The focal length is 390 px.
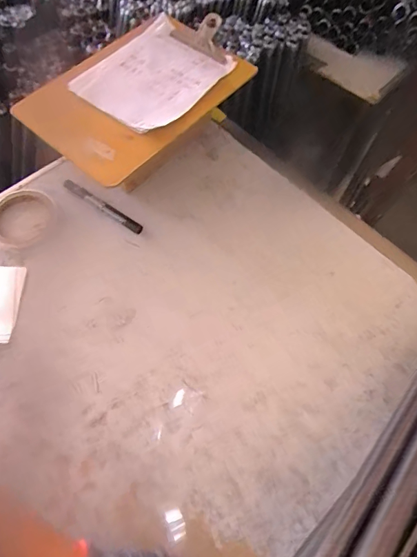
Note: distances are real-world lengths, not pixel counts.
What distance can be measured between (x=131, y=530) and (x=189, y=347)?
198 millimetres

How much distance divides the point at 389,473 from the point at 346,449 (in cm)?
11.7

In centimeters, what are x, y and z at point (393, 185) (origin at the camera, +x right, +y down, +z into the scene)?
(49.7, -25.0, 106.3)

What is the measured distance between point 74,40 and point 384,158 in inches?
31.31

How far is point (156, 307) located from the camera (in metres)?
0.505

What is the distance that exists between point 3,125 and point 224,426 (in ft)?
2.171

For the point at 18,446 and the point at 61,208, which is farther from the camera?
the point at 61,208

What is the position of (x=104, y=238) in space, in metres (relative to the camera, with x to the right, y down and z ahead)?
(-0.147, -0.057, 0.540)

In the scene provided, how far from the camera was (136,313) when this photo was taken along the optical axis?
500 mm

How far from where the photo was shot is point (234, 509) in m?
0.416

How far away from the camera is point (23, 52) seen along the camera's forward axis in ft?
2.567

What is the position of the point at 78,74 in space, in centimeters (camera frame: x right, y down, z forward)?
(-18.1, -28.3, 52.4)

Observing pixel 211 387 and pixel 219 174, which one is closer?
pixel 211 387

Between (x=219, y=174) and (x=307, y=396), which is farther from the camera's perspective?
(x=219, y=174)

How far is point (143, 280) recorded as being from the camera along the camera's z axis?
1.713ft

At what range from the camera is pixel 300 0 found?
744mm

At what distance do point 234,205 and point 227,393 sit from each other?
27.0 cm

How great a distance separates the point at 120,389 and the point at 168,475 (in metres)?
0.107

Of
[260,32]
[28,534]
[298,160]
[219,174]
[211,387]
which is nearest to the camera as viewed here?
[28,534]

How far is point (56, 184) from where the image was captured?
1.869 feet

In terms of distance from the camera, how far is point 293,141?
2.752 feet

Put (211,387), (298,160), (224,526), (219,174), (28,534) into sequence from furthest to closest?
(298,160) → (219,174) → (211,387) → (224,526) → (28,534)

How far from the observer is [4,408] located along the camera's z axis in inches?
17.40
